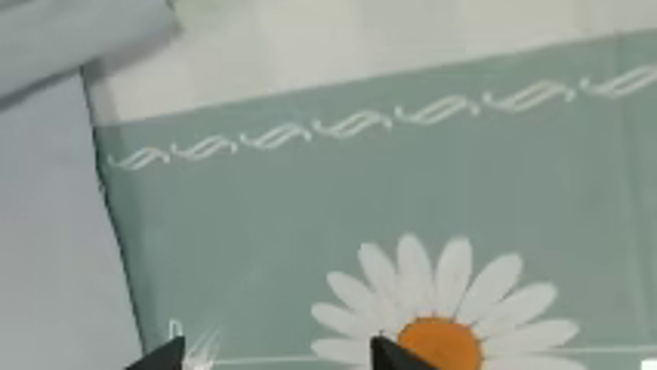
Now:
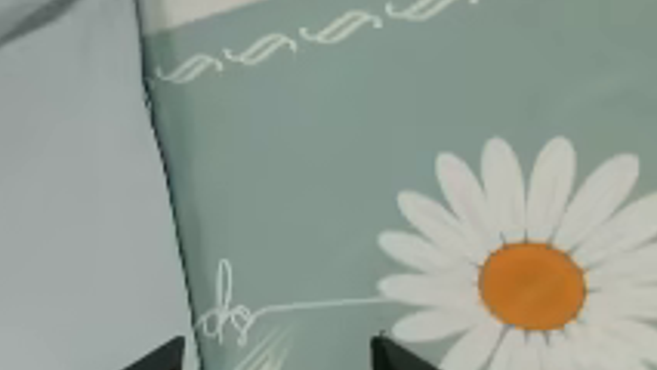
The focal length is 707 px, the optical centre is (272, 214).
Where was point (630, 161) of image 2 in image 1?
[517, 258]
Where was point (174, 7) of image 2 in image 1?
[124, 106]
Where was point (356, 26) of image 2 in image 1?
[289, 136]
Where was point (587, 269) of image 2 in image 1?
[484, 340]
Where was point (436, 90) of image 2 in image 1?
[358, 193]
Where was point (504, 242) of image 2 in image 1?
[416, 316]
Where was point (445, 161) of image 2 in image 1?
[367, 250]
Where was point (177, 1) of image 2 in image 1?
[126, 101]
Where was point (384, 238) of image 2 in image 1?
[315, 309]
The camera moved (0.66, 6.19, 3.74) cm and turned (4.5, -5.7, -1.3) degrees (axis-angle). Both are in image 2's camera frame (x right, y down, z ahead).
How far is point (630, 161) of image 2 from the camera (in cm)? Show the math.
In image 1: (517, 258)
Lens distortion: small
Corrected for the turn = (517, 258) rotated by (-4.5, 5.7, 1.3) degrees = (600, 324)
Shift in y = 324 - 161 = 163 px
Pixels from centre = 324 - 214 = 110 px
Depth = (focal length × move down - pixels from centre × move ahead) / shift = (707 × 6.19 - 110 × 3.74) / 163 = (4376.33 - 411.4) / 163 = 3964.93 / 163 = 24.3 cm
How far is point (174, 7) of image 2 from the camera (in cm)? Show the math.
In image 1: (124, 106)
Lens distortion: small
Corrected for the turn = (124, 106) rotated by (-4.5, 5.7, 1.3) degrees = (199, 161)
Shift in y = 161 - 7 = 154 px
Pixels from centre = 161 - 214 = -53 px
Depth = (focal length × move down - pixels from centre × move ahead) / shift = (707 × 6.19 - (-53) × 3.74) / 154 = (4376.33 - (-198.22)) / 154 = 4574.55 / 154 = 29.7 cm
